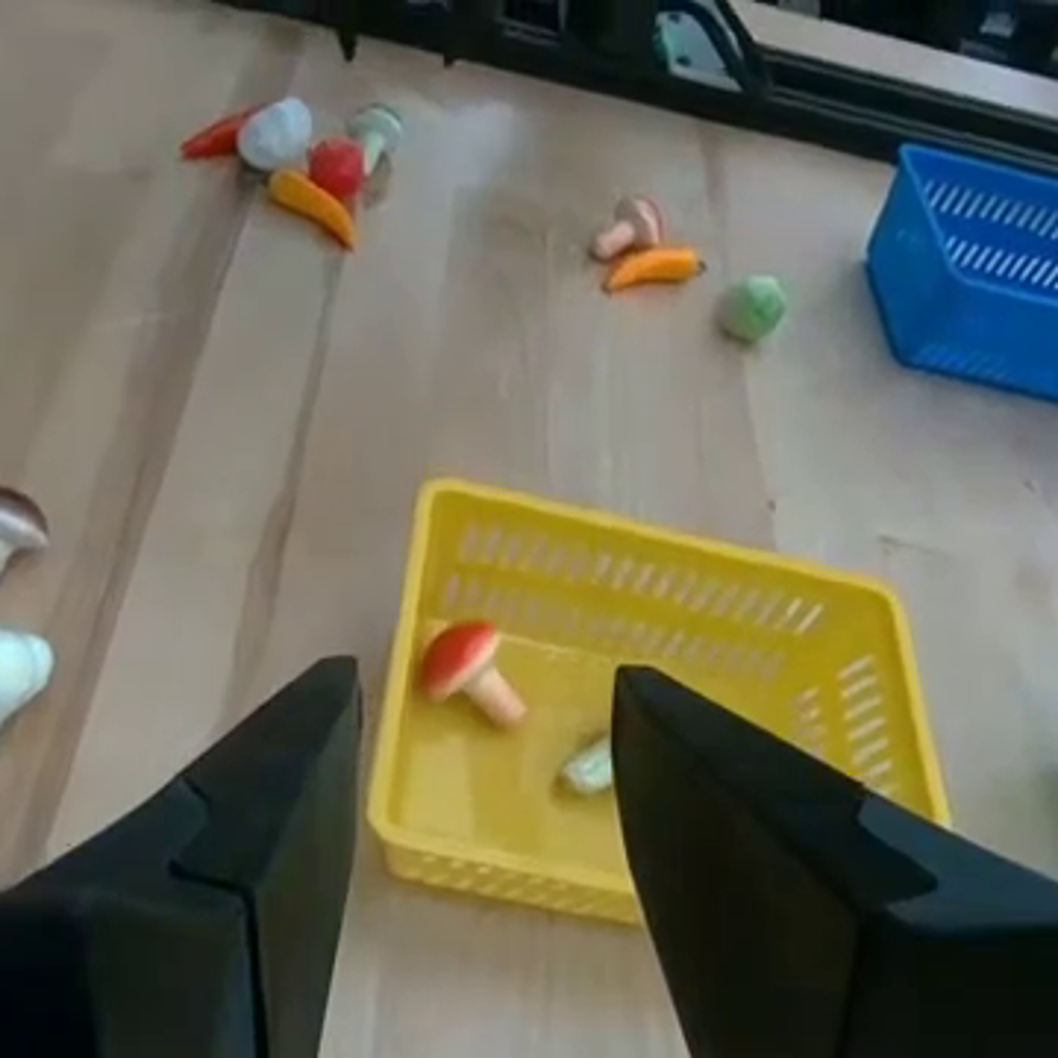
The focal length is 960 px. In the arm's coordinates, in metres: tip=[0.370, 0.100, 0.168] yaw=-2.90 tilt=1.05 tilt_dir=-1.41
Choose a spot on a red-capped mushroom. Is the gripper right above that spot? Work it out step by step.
Red-capped mushroom: at (468, 674)
Spot straight below the gripper: (354, 1041)
Gap right in the image ~ 0.028 m
Gap up in the image ~ 0.094 m
Image right, in the arm's axes = (cos(yaw), sin(yaw)) = (cos(-2.90), sin(-2.90)) = (-0.971, -0.239)
Image up, in the arm's axes = (-sin(yaw), cos(yaw)) = (0.239, -0.971)
Move = gap right * image right + gap up * image up = 0.028 * (-0.971, -0.239) + 0.094 * (0.239, -0.971) = (-0.005, -0.098) m
Target = tip + move = (0.370, 0.100) + (-0.005, -0.098) = (0.365, 0.002) m
Distance to move = sqrt((-0.005)**2 + (-0.098)**2) = 0.098 m
Lined up (within 0.02 m)? 0.098 >= 0.02, so no
